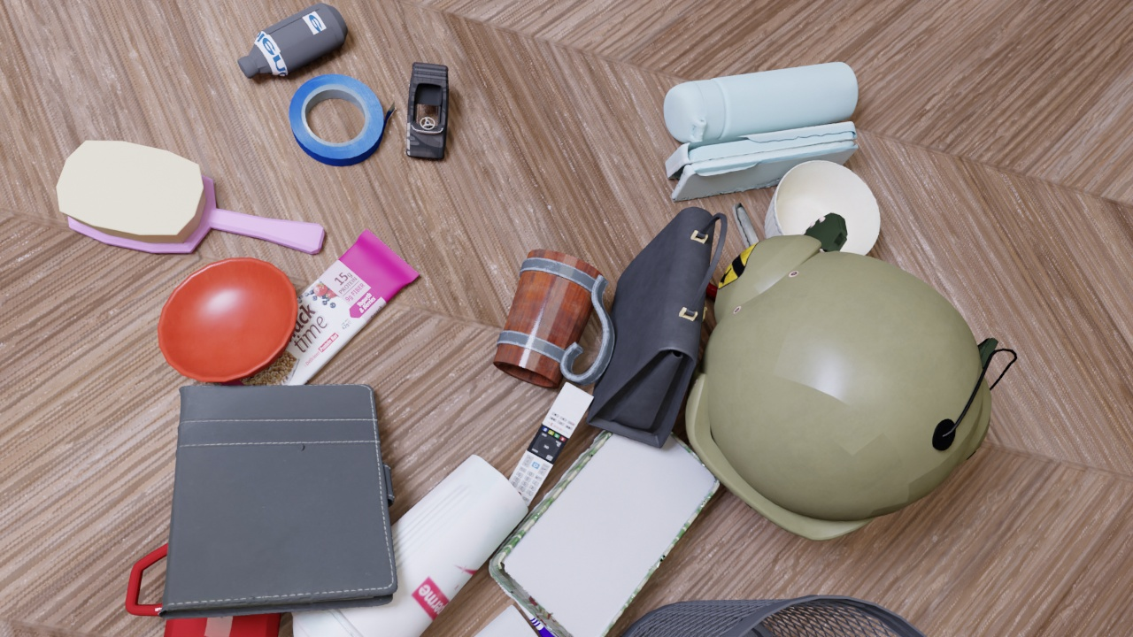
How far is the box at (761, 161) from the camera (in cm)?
85.6
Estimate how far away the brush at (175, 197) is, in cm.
74.8
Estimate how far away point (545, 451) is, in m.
0.73
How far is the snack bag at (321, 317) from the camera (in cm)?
75.4
